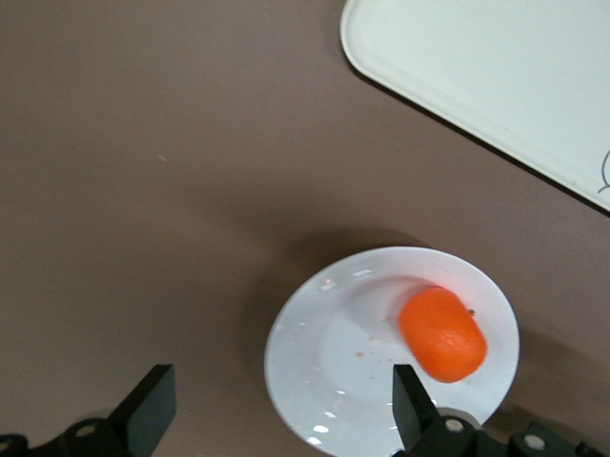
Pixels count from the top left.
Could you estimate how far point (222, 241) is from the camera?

0.320 m

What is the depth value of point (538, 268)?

0.338 m

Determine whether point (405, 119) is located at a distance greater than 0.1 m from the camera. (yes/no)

Yes

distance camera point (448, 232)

0.325 m

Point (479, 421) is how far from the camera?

0.348 m

